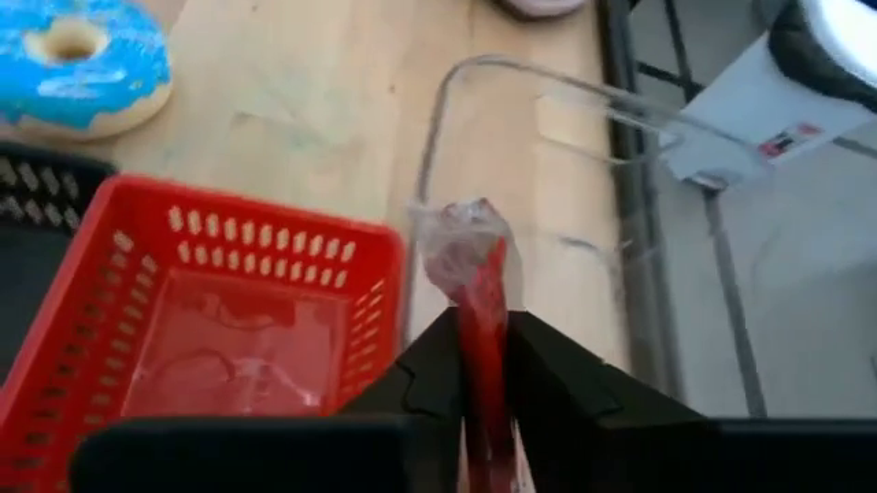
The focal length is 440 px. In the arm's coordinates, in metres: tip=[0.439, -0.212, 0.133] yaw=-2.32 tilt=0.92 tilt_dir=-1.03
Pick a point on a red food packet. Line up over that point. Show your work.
Red food packet: pixel (474, 295)
Going straight down, the gripper lands at: (482, 324)
Error right in the image: about -0.010 m
Error up in the image: about 0.000 m
Image right, in the arm's axes = (cos(yaw), sin(yaw)) = (cos(-2.32), sin(-2.32)) = (-0.681, -0.732)
Image up, in the arm's axes = (-sin(yaw), cos(yaw)) = (0.732, -0.681)
Move = error right * image right + error up * image up = -0.010 * (-0.681, -0.732) + 0.000 * (0.732, -0.681) = (0.007, 0.007) m
New position = tip + move = (0.439, -0.212) + (0.007, 0.007) = (0.446, -0.205) m
Distance to move = sqrt(0.007^2 + 0.007^2) = 0.010 m
Already lined up (within 0.02 m)? 0.010 < 0.02, so yes
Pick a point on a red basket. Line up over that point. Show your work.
Red basket: pixel (206, 260)
Going straight down, the gripper lands at: (482, 324)
Error right in the image: about -0.085 m
Error up in the image: about 0.055 m
Image right, in the arm's axes = (cos(yaw), sin(yaw)) = (cos(-2.32), sin(-2.32)) = (-0.681, -0.732)
Image up, in the arm's axes = (-sin(yaw), cos(yaw)) = (0.732, -0.681)
Move = error right * image right + error up * image up = -0.085 * (-0.681, -0.732) + 0.055 * (0.732, -0.681) = (0.098, 0.025) m
New position = tip + move = (0.439, -0.212) + (0.098, 0.025) = (0.537, -0.187) m
Distance to move = sqrt(0.098^2 + 0.025^2) = 0.101 m
Already lined up (within 0.02 m)? 0.101 >= 0.02, so no
